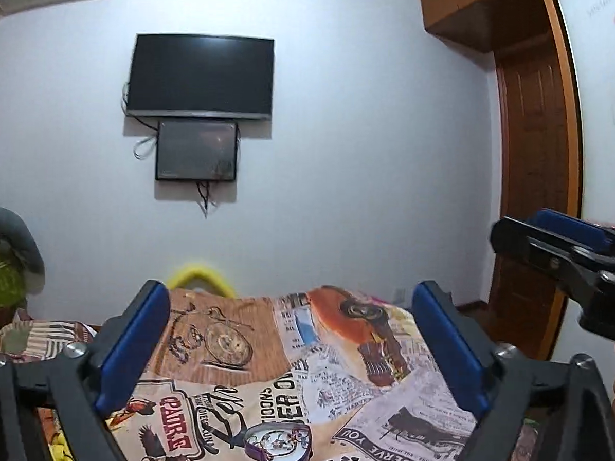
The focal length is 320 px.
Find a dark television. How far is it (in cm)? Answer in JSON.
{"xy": [201, 77], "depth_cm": 144.2}
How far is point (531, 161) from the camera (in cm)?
169.6
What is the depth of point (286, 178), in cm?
165.9
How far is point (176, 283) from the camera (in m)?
1.50
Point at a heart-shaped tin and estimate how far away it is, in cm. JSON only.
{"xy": [278, 449], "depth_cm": 34.8}
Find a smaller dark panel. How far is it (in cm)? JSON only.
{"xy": [197, 151], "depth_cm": 145.8}
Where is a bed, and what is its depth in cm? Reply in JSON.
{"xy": [239, 360], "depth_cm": 70.1}
